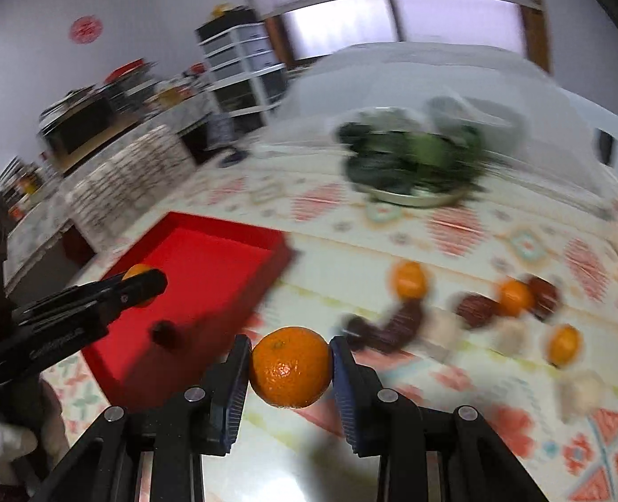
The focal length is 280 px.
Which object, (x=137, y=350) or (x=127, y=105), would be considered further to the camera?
(x=127, y=105)

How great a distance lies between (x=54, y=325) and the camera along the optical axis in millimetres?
86

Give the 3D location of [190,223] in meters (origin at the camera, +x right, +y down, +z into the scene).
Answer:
(-0.171, -0.043, 0.371)

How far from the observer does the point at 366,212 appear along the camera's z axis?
32.8 centimetres

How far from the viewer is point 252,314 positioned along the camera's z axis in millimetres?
248

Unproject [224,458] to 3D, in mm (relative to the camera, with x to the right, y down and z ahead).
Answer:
(-59, 152, 152)

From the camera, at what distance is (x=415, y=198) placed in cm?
30.3

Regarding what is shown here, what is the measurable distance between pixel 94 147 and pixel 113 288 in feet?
4.398

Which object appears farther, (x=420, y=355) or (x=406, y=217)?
(x=406, y=217)

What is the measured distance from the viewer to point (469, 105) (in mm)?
399

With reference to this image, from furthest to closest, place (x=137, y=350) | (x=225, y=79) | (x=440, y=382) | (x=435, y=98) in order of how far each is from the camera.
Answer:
(x=225, y=79) → (x=435, y=98) → (x=137, y=350) → (x=440, y=382)

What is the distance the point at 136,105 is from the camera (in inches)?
48.27

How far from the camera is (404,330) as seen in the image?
17.8cm

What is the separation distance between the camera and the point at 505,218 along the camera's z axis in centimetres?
27.1

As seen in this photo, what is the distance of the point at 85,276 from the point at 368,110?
2.048 feet

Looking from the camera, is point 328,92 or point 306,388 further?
point 328,92

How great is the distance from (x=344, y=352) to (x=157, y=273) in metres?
0.152

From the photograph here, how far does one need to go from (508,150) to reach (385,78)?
0.260 m

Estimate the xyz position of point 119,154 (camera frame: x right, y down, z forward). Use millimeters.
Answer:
(-520, -283, 600)

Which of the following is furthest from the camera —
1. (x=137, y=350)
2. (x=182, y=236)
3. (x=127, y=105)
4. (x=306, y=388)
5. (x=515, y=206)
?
(x=127, y=105)

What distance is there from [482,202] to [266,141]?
430 mm

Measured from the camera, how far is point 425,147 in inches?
11.89

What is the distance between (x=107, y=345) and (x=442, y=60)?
2.225ft
